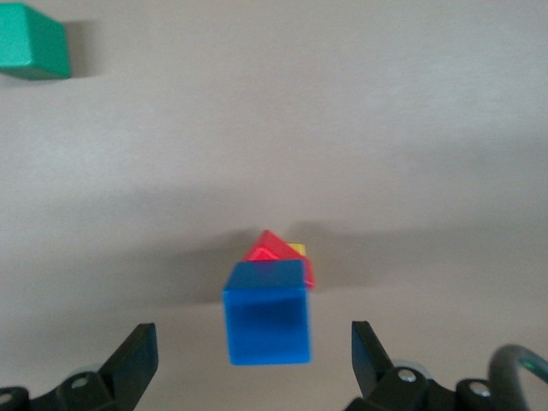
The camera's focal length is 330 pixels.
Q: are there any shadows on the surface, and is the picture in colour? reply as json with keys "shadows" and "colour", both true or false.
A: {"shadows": true, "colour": true}
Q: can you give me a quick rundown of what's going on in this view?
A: a black two-fingered gripper is open over a plain pale surface. a blue block sits between the fingers with a red piece and a bit of something yellow just behind it. there's also a green block off in the top left corner.
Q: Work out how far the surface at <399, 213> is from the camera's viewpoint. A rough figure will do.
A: about 33 centimetres
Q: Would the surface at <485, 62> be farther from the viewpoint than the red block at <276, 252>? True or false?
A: true
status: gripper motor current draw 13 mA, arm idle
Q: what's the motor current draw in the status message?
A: the gripper motor is drawing 13 mA.
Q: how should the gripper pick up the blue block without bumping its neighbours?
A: grip its sides, lift gently
